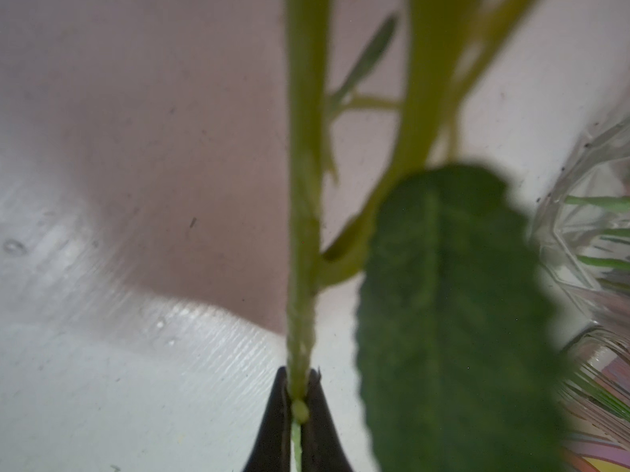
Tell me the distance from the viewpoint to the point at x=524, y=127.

4.5 in

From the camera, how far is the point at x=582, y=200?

6.5 in

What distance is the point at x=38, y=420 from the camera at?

2.9 in

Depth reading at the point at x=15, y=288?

2.2 in

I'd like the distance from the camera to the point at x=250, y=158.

2.7 in

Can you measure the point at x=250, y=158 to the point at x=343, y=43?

1.4 in

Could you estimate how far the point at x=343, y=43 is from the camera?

2.6 in

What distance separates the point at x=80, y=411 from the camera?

3.1 in

